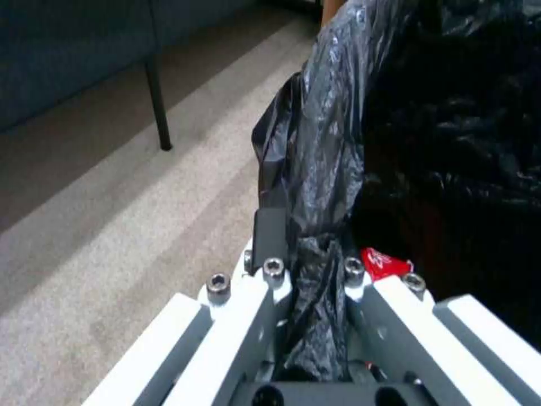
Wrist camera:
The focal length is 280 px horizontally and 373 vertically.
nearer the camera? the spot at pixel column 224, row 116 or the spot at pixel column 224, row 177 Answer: the spot at pixel column 224, row 177
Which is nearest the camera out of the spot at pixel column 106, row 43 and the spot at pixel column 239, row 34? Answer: the spot at pixel column 106, row 43
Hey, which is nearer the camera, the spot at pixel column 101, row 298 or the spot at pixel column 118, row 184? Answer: the spot at pixel column 101, row 298
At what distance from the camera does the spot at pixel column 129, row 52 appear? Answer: 50.1 cm
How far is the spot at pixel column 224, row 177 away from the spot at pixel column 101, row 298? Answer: 30.2 cm
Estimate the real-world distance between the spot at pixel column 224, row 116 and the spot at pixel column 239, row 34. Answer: 49.6 cm
